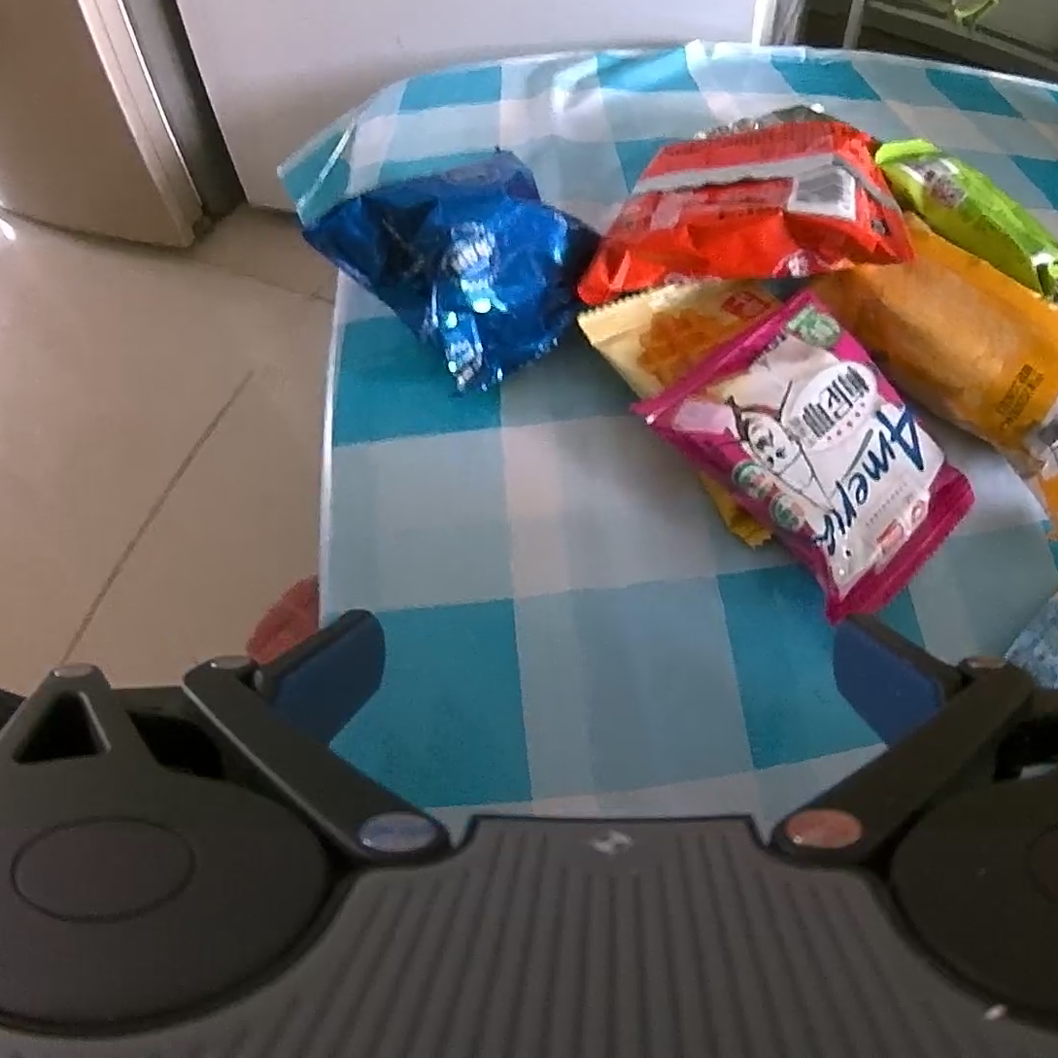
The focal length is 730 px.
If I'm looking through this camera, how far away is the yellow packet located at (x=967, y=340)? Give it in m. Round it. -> 0.19
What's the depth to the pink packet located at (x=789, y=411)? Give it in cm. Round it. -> 19
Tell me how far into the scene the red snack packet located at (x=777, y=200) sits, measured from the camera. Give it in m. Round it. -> 0.20
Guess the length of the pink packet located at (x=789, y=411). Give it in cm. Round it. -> 8
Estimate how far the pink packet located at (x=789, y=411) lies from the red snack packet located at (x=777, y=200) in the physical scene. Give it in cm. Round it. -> 6
